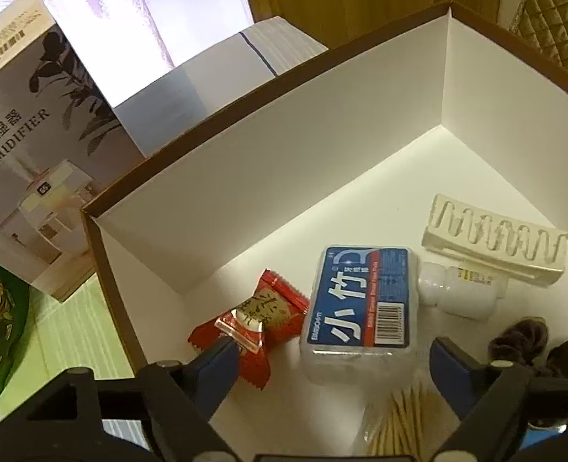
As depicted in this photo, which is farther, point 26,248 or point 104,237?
point 26,248

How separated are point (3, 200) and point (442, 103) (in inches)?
12.05

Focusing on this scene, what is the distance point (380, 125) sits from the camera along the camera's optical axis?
259 millimetres

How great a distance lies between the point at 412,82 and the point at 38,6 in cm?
23.8

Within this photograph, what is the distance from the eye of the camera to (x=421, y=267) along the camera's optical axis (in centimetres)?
22.4

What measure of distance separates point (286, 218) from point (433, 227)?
103mm

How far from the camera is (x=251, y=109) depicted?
0.197 m

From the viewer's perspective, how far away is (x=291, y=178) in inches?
9.88

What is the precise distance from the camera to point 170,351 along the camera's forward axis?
18.1 centimetres

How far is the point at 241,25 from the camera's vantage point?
0.460 m

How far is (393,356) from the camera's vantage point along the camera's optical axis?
17.5 centimetres

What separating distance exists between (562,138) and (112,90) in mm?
1282

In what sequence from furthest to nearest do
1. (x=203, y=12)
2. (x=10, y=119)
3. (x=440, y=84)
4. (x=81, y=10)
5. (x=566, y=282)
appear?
1. (x=81, y=10)
2. (x=203, y=12)
3. (x=440, y=84)
4. (x=566, y=282)
5. (x=10, y=119)

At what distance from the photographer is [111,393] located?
87mm

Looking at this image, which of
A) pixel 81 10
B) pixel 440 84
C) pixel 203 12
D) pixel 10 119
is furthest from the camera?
pixel 81 10

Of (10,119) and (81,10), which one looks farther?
(81,10)

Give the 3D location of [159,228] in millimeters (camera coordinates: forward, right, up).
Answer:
(218, -68, 2)

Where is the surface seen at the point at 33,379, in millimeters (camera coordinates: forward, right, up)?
(269, -204, -114)

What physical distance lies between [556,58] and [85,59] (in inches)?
46.61

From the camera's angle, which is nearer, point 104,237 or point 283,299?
point 104,237

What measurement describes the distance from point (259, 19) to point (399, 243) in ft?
1.038

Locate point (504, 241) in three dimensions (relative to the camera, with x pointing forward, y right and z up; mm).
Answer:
(199, 118, -5)

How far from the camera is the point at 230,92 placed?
373 millimetres
